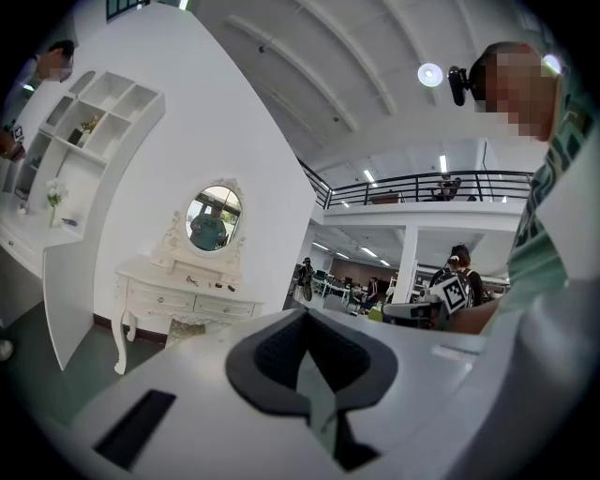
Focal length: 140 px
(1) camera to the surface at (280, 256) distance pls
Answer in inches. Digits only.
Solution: 60.7
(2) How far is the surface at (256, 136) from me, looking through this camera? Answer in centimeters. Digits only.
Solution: 120.6
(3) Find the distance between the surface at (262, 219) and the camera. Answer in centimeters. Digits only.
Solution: 135.5
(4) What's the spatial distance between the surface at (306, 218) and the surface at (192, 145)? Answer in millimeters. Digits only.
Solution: 1405
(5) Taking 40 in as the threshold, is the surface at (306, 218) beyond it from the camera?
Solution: Yes
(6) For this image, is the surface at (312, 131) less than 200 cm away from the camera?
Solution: No
